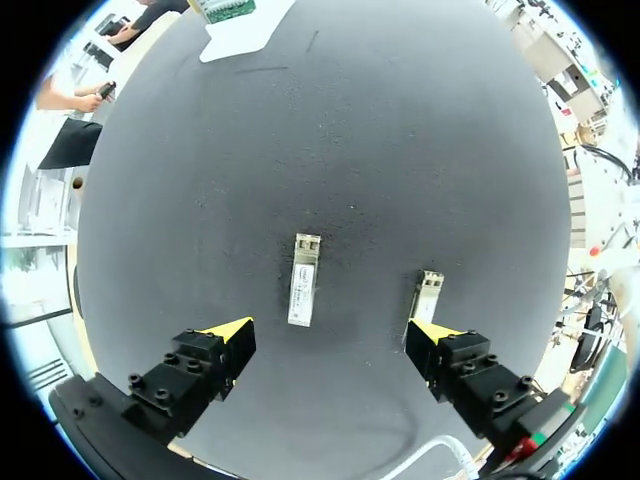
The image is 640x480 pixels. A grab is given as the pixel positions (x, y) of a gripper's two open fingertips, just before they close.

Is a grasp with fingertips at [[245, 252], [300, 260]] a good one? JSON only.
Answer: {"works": false, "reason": "finger_hits_object"}

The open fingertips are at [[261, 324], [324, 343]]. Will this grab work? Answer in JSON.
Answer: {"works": false, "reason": "misses"}

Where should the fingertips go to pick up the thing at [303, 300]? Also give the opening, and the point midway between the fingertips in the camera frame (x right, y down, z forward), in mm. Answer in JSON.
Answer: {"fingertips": [[268, 265], [342, 292]], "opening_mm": 49, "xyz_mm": [-15, 21, 128]}

